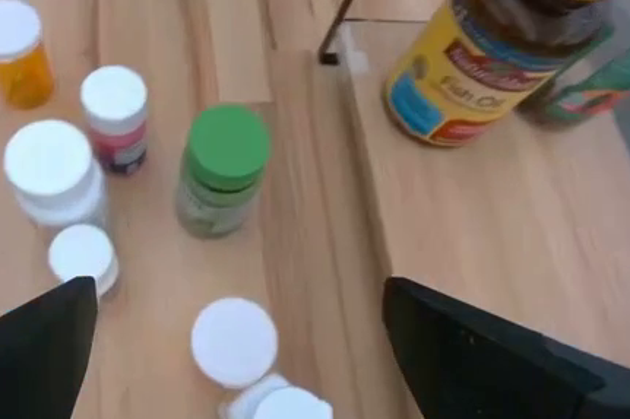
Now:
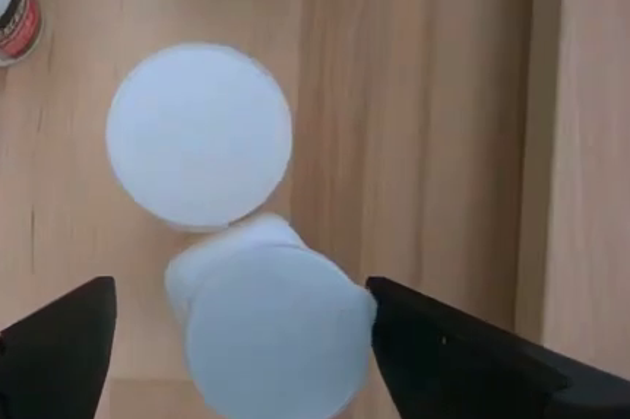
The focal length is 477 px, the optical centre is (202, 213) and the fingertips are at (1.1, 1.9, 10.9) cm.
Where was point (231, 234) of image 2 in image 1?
[255, 386]
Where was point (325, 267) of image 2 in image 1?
[306, 395]
